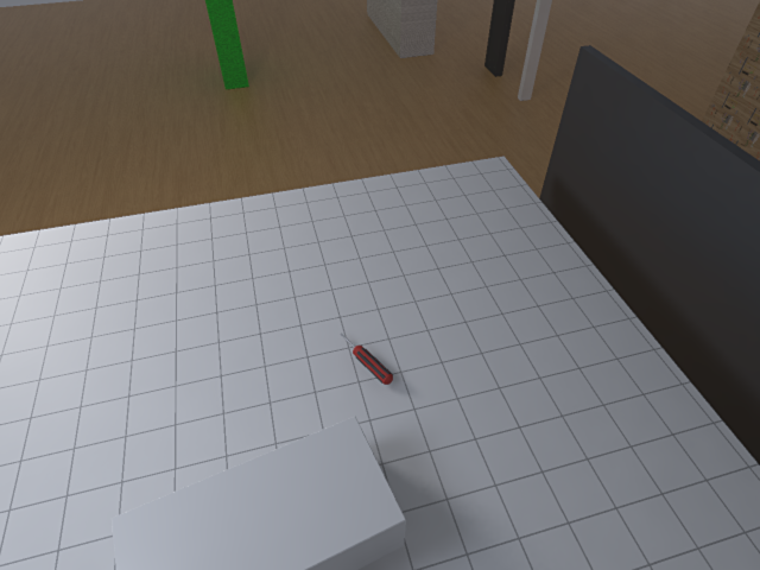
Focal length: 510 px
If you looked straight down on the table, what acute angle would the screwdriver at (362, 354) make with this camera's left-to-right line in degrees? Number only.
49

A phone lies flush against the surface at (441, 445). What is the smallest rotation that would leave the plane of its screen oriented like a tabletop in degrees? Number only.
0

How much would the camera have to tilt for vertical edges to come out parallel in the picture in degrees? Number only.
46

